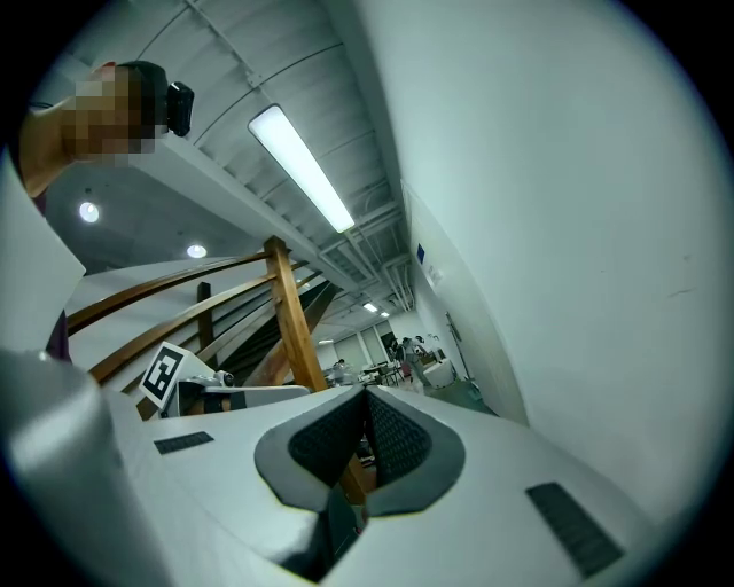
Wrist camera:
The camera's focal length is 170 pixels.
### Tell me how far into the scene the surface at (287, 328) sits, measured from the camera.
1.244 metres

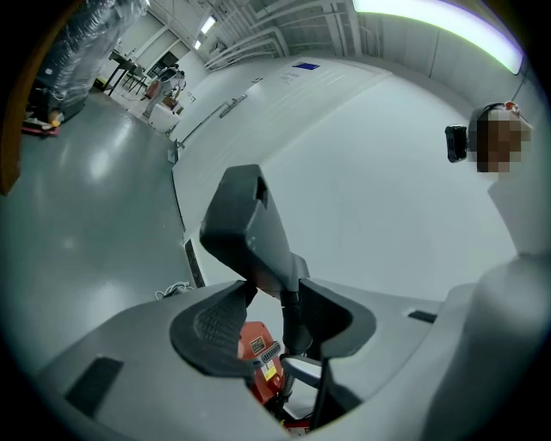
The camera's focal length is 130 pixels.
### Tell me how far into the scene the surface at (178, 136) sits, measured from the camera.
1.813 metres

